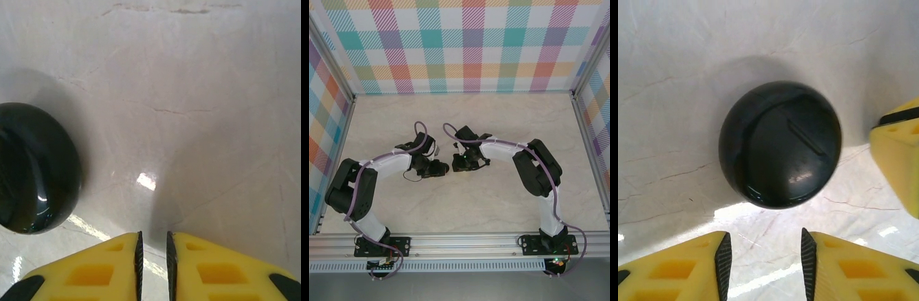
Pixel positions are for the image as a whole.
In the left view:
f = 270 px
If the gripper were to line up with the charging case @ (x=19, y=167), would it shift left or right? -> left
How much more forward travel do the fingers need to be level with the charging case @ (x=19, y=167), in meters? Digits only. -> 0.006
